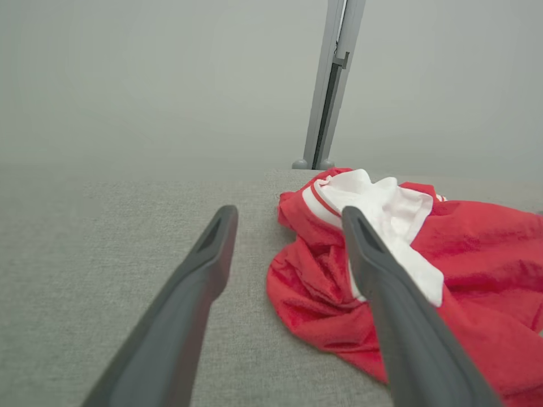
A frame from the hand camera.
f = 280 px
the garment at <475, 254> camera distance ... 185 mm
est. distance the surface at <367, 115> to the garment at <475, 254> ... 547 mm
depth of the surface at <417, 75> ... 608 mm
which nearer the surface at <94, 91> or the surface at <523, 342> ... the surface at <523, 342>
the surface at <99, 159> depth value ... 664 mm
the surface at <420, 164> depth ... 747 mm
